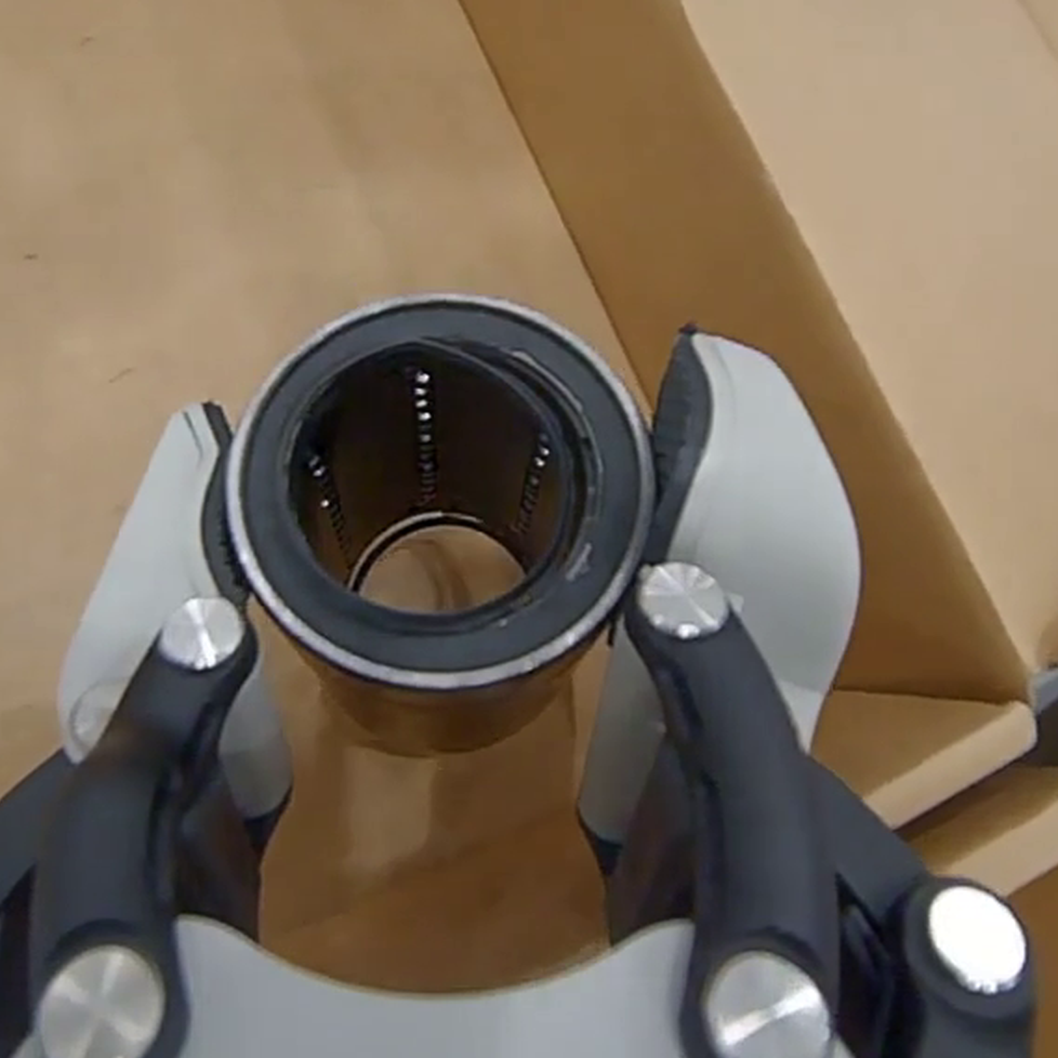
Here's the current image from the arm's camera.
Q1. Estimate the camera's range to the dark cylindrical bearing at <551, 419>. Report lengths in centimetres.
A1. 11.1

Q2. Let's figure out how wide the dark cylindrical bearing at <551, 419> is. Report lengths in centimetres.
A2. 4.8

